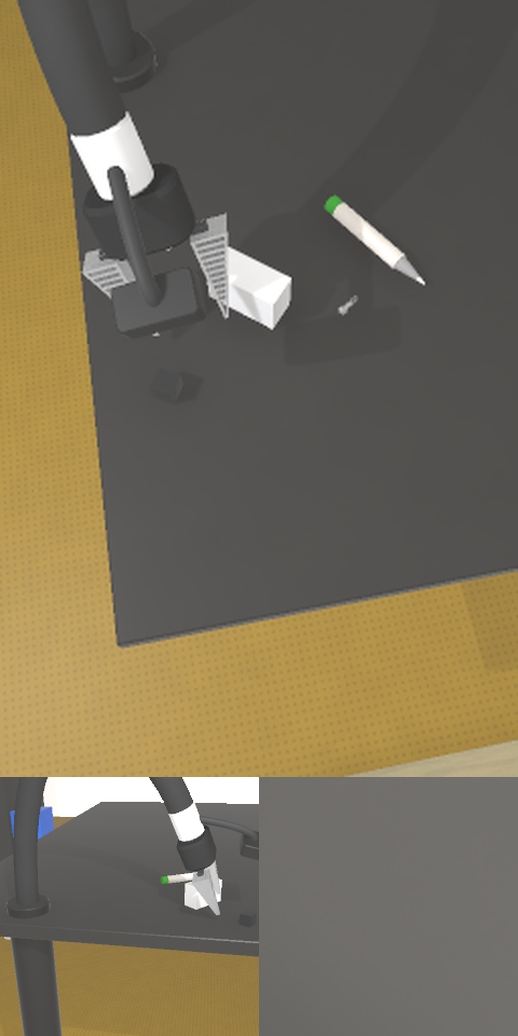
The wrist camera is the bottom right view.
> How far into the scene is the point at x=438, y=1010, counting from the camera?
about 15.0 cm
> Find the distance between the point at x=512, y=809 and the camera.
about 14.1 cm
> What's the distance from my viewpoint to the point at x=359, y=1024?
about 15.4 cm
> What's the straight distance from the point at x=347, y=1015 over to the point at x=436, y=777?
about 4.3 cm
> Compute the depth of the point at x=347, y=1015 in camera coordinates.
about 15.5 cm
